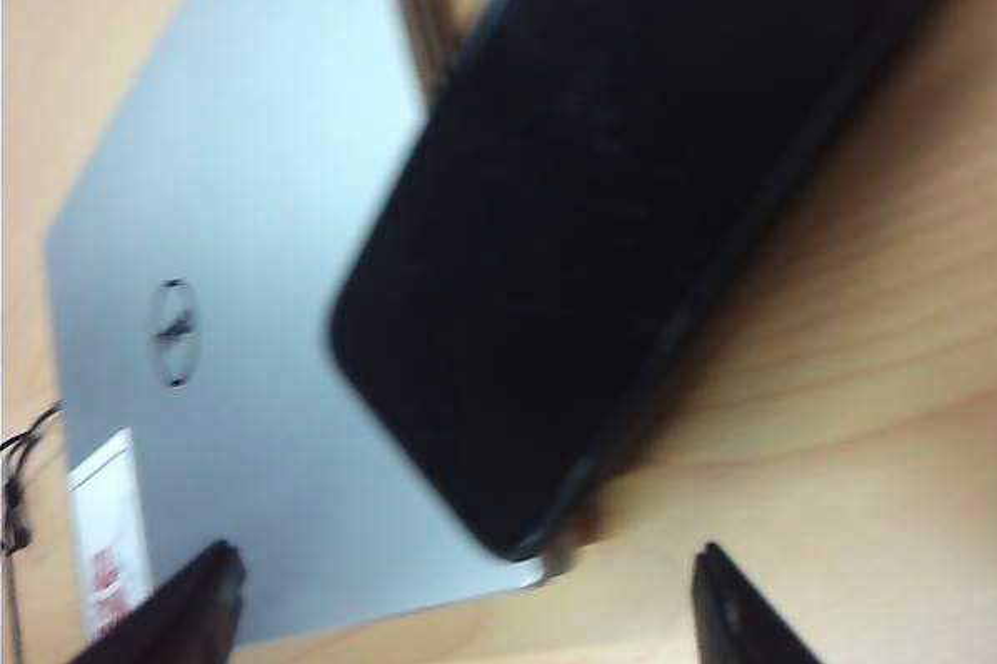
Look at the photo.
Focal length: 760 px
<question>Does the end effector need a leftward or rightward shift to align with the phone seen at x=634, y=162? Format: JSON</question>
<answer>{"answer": "right"}</answer>
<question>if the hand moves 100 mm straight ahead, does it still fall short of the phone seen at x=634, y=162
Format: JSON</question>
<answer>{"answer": false}</answer>
